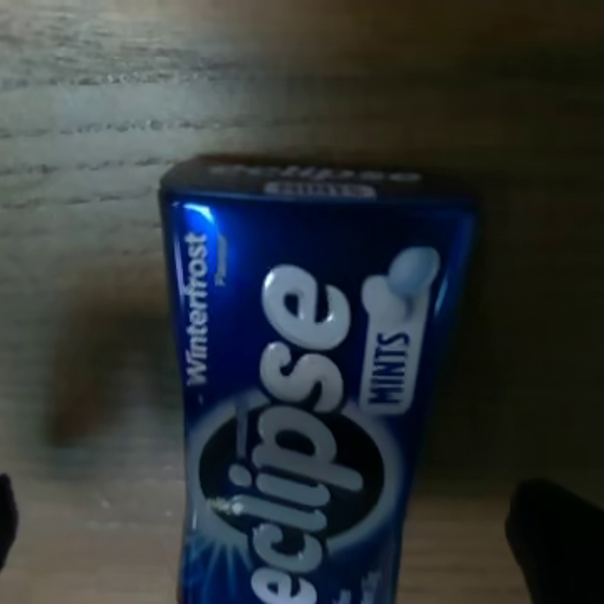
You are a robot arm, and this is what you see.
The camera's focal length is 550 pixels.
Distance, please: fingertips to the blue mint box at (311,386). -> approx 1.4 in
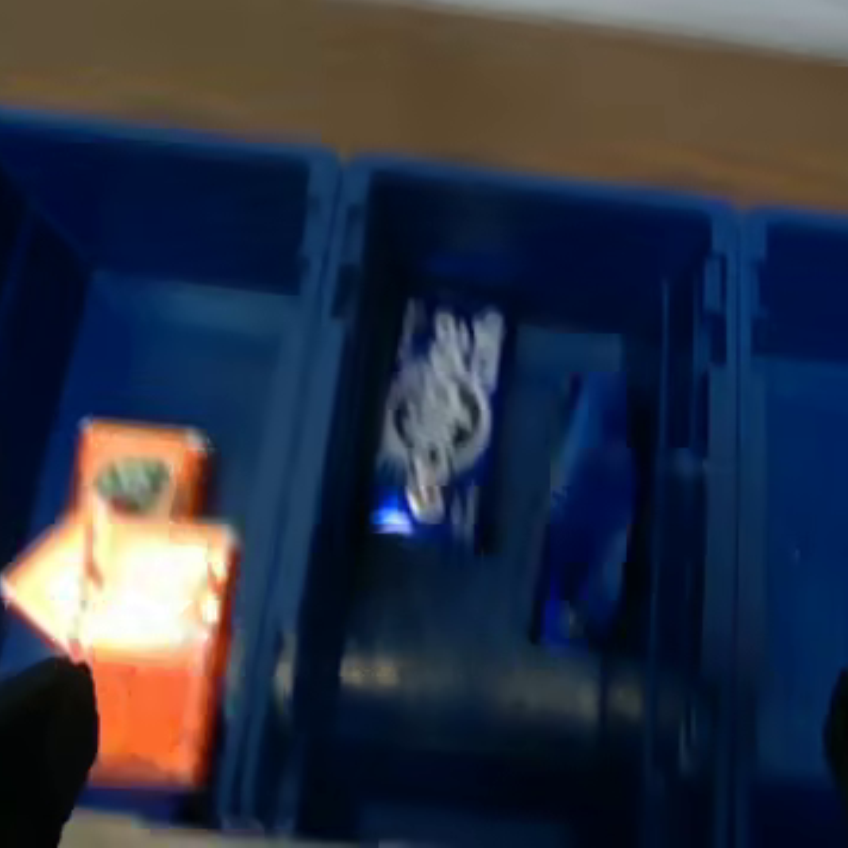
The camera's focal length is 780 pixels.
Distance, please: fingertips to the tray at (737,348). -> approx 4.7 in
